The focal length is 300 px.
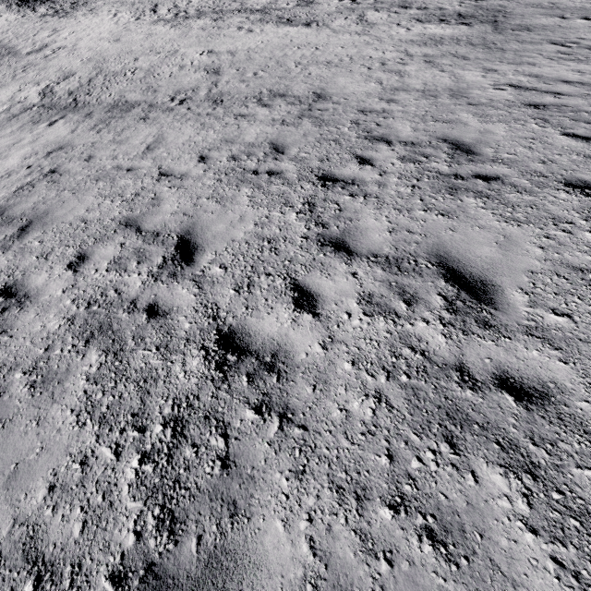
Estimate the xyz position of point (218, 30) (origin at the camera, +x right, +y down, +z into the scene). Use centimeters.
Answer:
(-520, -1785, 1994)

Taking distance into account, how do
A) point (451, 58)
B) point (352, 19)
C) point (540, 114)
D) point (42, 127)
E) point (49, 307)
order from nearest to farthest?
1. point (49, 307)
2. point (540, 114)
3. point (451, 58)
4. point (42, 127)
5. point (352, 19)

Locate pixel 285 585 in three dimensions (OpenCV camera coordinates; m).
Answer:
(-0.06, 1.86, 1.89)

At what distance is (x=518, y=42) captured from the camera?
37.3 ft

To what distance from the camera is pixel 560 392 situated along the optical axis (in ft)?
8.36

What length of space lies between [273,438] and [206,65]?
18.9 m

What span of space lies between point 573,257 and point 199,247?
5.13m

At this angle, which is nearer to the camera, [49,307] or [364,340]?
[364,340]

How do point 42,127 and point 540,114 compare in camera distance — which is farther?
point 42,127

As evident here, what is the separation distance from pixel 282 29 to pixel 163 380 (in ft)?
74.0

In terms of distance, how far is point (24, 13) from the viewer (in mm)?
40781

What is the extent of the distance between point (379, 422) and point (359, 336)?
3.08ft

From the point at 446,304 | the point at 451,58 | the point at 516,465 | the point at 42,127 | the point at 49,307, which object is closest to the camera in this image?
the point at 516,465

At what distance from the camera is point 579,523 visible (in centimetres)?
194

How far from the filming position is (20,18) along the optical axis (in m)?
38.8

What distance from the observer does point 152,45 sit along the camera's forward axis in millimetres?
19938

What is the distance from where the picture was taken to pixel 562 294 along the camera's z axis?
3254 mm

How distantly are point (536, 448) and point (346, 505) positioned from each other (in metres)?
1.53

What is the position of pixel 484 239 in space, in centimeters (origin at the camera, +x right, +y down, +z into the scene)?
(259, -77, 405)

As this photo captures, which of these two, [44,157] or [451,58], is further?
[451,58]

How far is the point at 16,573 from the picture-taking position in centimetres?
210

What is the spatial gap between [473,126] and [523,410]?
270 inches

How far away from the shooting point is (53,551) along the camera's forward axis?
2172 millimetres
